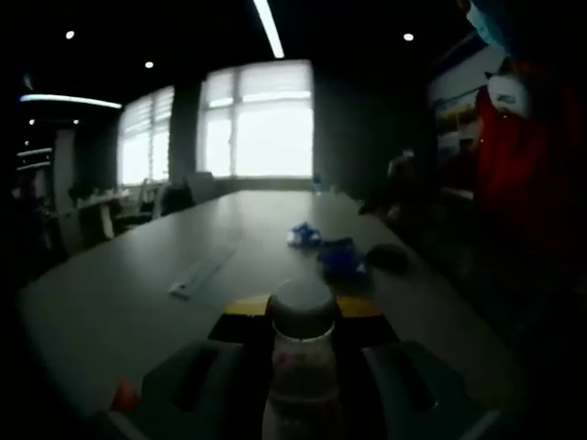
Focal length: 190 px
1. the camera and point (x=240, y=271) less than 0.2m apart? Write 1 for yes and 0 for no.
0
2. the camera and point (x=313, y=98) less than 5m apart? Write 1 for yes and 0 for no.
1
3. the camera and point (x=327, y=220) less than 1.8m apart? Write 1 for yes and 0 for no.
1
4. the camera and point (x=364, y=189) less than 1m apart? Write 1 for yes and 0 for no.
0
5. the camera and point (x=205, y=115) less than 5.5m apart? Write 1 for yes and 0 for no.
1
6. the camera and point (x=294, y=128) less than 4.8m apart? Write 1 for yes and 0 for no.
1
